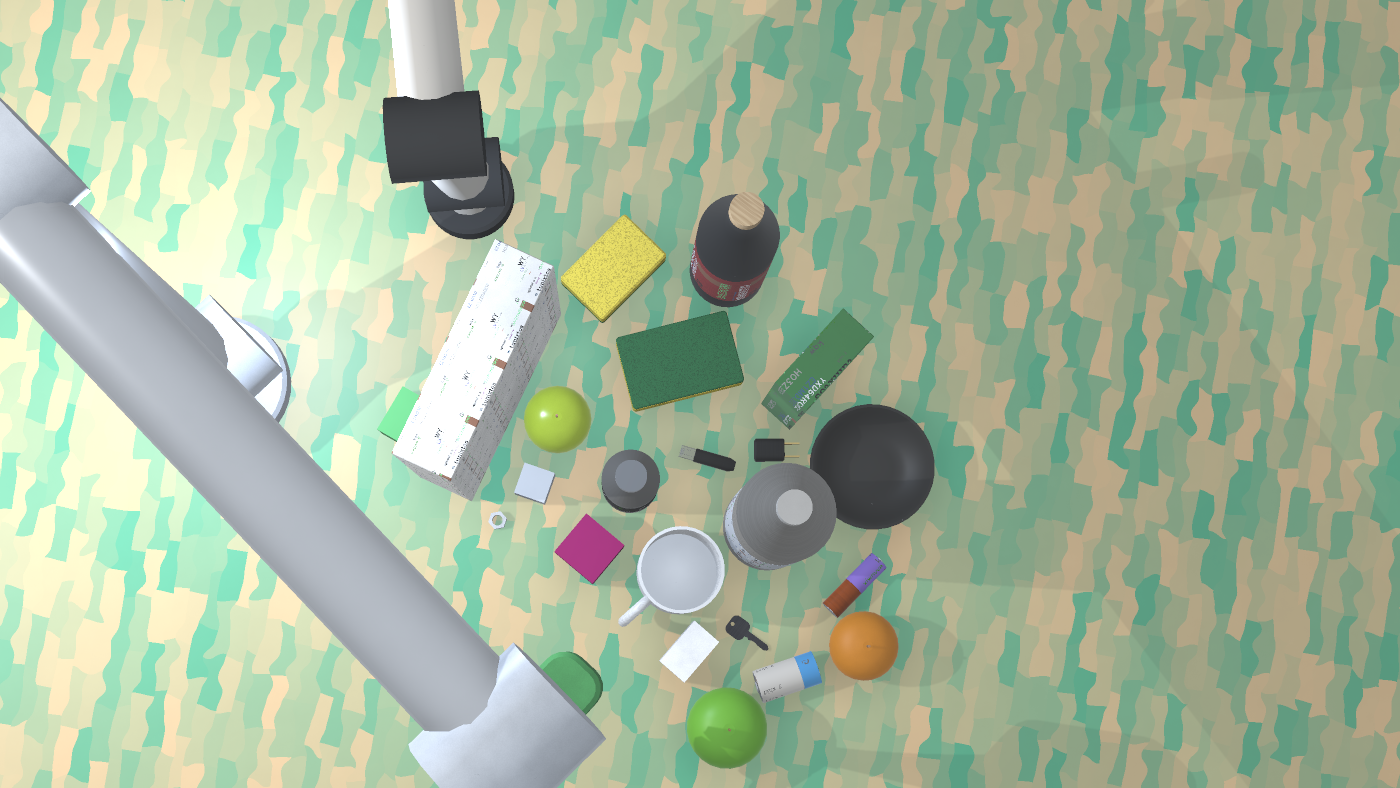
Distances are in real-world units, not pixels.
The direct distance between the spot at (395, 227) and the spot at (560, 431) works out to 0.9 ft.
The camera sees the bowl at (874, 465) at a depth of 6.7 ft.
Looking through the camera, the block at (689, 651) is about 6.5 ft away.
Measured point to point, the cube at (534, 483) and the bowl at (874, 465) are 1.1 ft apart.
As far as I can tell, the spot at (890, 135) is 6.9 ft from the camera.
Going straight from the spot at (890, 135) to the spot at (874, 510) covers 1.3 ft.
